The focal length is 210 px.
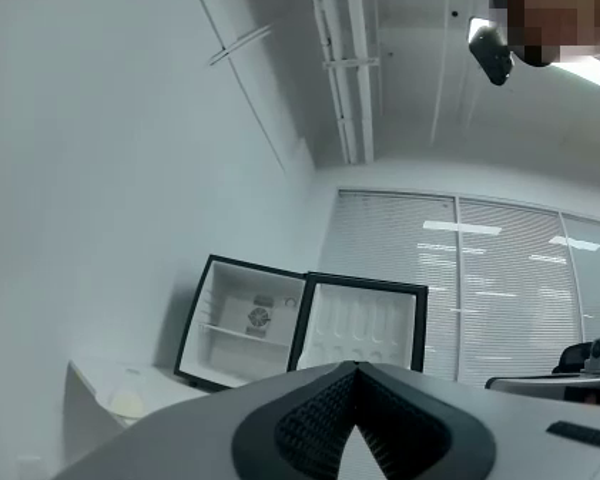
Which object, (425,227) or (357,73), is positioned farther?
(425,227)

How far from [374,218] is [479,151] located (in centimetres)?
146.8

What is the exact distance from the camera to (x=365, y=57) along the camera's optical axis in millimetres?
1227

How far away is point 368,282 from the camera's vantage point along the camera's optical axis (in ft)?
2.225

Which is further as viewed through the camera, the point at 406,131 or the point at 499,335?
the point at 406,131

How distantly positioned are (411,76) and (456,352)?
2.630 metres

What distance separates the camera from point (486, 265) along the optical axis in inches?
49.44

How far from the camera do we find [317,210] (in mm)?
1997

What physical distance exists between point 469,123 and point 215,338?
9.831ft

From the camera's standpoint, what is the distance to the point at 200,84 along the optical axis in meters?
0.904

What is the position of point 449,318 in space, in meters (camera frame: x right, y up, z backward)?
(1.035, -0.554, -1.214)

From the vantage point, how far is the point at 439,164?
1.813m

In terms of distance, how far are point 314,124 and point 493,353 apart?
260.5 cm

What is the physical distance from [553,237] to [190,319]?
8.648 ft

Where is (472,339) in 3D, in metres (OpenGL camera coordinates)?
(1.164, -0.693, -1.084)

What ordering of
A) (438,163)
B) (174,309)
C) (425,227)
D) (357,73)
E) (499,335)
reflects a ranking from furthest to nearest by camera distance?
(438,163) > (425,227) > (357,73) > (499,335) > (174,309)

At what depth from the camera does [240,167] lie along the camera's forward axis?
124.3 cm

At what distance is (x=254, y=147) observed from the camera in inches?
52.81

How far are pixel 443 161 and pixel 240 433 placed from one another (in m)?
2.437

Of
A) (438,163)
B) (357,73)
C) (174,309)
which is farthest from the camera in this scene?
(438,163)

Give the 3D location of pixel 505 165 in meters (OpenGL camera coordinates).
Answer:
(2.046, 0.840, -1.546)

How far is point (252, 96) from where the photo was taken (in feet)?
4.120

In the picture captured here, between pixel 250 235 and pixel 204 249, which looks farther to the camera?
pixel 250 235
